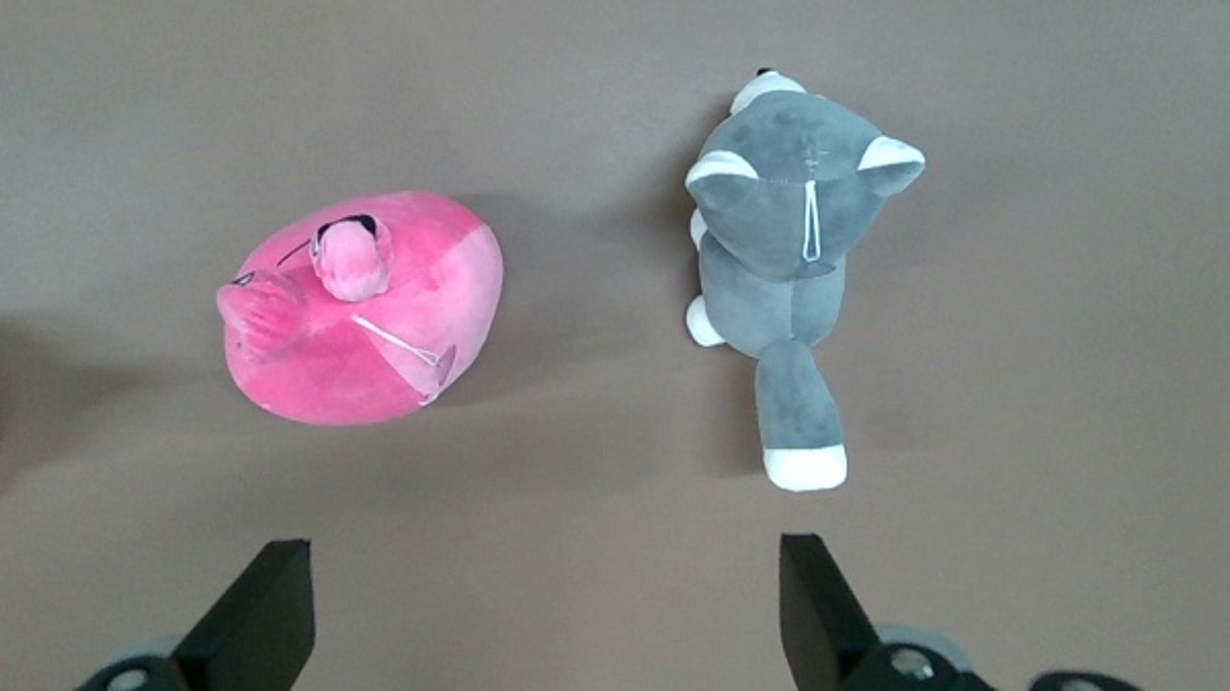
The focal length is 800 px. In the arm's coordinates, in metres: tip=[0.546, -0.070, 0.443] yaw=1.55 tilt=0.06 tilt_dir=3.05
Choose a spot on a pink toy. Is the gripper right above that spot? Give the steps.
Pink toy: pixel (359, 310)
Spot straight below the gripper: (578, 310)
Offset right in the image ≈ -0.122 m
Offset up in the image ≈ 0.018 m
Image right, in the arm's axes = (cos(yaw), sin(yaw)) = (cos(1.55), sin(1.55)) = (0.021, 1.000)
Image up, in the arm's axes = (-sin(yaw), cos(yaw)) = (-1.000, 0.021)
Move = offset right × image right + offset up × image up = -0.122 × (0.021, 1.000) + 0.018 × (-1.000, 0.021) = (-0.021, -0.122) m
Goal = tip + move = (0.546, -0.070) + (-0.021, -0.122) = (0.525, -0.192) m
Distance to move = √((-0.021)² + (-0.122)²) = 0.124 m
Lined up (within 0.02 m)? 0.124 ≥ 0.02, so no
